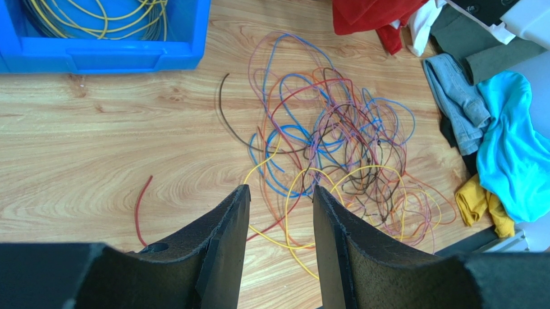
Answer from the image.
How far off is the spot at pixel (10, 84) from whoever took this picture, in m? The spot at pixel (10, 84) sits about 0.257 meters away.
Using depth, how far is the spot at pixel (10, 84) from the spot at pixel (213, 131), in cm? Close to 18.3 centimeters.
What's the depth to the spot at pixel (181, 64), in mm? Looks like 299 millimeters.
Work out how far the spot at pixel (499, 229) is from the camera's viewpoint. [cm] Its depth is about 60.4 centimeters.
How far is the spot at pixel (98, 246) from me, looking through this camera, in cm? It's about 3.3 centimeters away.
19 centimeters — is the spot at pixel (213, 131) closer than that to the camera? Nope
